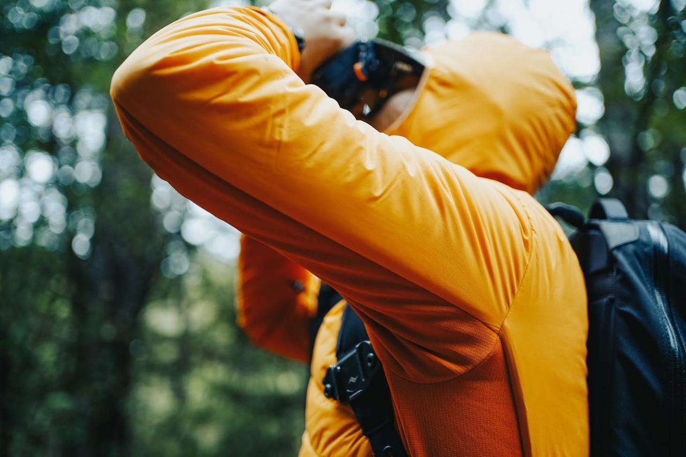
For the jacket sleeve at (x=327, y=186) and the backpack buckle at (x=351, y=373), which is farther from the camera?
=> backpack buckle
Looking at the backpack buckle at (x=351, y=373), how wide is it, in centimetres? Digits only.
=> 4.2
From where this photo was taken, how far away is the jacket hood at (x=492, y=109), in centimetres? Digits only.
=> 73.5
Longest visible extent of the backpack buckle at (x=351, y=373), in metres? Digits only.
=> 0.069
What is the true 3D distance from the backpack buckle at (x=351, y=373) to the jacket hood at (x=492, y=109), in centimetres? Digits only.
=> 32.7
